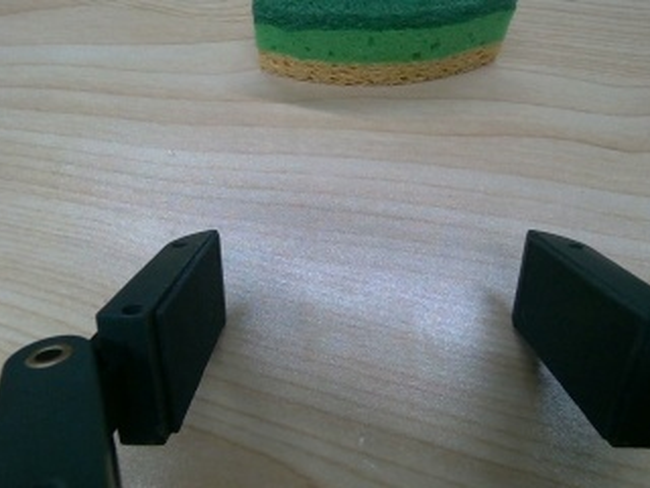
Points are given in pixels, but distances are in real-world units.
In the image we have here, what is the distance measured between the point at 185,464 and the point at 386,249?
70mm

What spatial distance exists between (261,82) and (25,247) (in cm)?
8.5

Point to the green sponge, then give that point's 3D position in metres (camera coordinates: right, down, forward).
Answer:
(384, 37), at (0.017, -0.060, 0.127)

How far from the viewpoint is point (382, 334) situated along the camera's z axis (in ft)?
0.35

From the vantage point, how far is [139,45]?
6.09 inches

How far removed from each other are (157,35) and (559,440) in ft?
0.57

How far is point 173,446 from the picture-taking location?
97mm

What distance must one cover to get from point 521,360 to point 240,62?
0.414 feet

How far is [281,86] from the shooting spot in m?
0.14

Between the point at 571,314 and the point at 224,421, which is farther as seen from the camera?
the point at 224,421

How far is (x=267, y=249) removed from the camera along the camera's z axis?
11.9cm

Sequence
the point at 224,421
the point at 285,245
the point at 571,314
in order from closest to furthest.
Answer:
the point at 571,314
the point at 224,421
the point at 285,245

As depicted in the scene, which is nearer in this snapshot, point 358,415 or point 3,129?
point 358,415

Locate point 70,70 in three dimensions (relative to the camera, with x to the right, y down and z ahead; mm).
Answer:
(-86, -59, 150)

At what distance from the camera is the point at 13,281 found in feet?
0.38

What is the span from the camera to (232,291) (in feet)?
0.37

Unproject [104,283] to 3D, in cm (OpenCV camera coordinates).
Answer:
(-5.7, 1.0, 11.5)

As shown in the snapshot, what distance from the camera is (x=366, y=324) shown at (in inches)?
4.29
